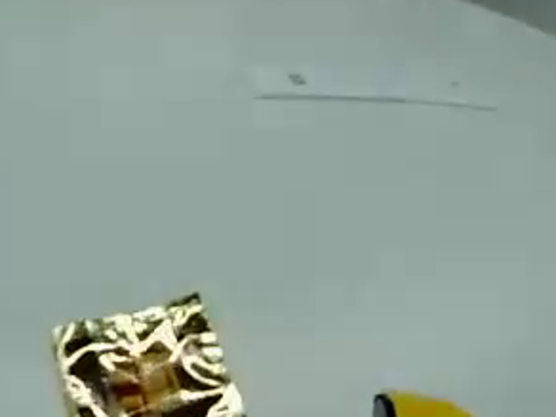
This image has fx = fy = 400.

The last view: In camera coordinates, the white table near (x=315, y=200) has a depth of 22.9 centimeters.
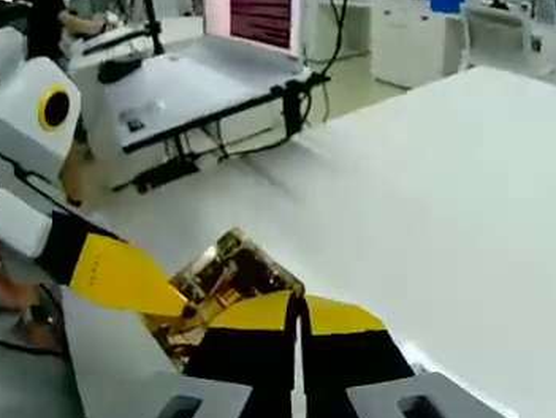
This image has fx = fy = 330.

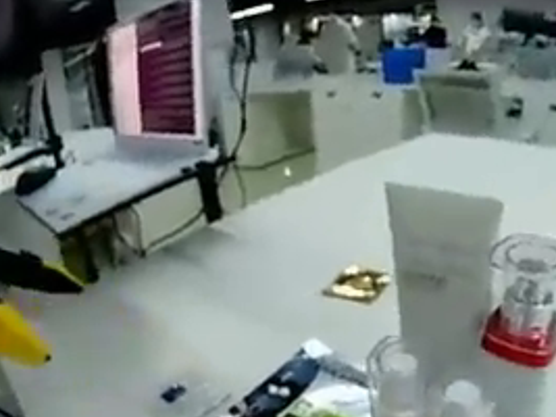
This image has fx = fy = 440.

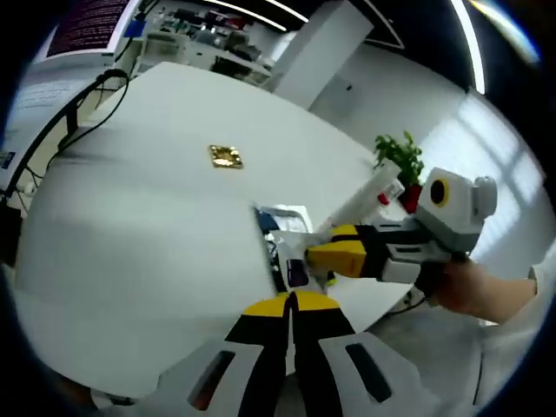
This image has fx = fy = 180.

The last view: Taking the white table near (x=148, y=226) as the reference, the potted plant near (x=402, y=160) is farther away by 68.1 centimeters.
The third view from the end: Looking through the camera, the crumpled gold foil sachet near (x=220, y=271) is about 14.1 centimeters away.
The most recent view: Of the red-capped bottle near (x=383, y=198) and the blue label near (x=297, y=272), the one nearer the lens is the blue label.
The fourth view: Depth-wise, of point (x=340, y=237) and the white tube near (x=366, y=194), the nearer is point (x=340, y=237).
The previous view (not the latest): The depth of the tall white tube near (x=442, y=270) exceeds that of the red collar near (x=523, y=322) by 3.0 centimeters.
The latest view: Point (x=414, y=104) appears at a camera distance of 188.0 centimeters.
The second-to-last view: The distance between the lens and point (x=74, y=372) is 42.1 centimeters.
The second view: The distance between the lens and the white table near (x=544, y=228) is 31.4 centimeters.
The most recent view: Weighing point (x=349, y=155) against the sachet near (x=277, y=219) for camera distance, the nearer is the sachet near (x=277, y=219).
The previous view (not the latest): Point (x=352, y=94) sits 287.4 centimeters from the camera.
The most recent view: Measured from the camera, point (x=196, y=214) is 23.3 centimeters away.
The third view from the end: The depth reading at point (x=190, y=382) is 6.4 centimeters.
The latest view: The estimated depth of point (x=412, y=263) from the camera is 11.6 centimeters.
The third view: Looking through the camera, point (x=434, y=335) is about 21.2 centimeters away.
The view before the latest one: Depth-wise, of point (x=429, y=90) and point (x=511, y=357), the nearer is point (x=511, y=357).
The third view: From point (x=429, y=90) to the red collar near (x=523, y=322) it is 210.1 centimeters.
